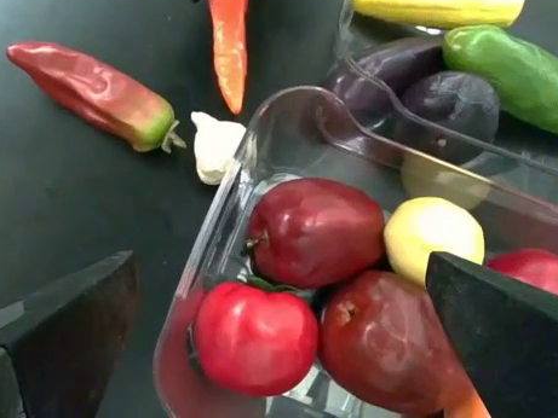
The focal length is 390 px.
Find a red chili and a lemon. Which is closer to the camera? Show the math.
Red chili: pixel (110, 99), depth ~ 26.5 cm
Lemon: pixel (431, 225), depth ~ 22.1 cm
Depths: 22.1 < 26.5
Closer: lemon
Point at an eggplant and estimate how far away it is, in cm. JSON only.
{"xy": [452, 98], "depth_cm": 24.9}
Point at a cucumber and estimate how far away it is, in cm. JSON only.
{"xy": [548, 96], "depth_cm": 27.2}
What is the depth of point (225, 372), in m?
0.206
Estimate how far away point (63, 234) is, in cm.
27.4
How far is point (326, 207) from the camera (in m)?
0.227
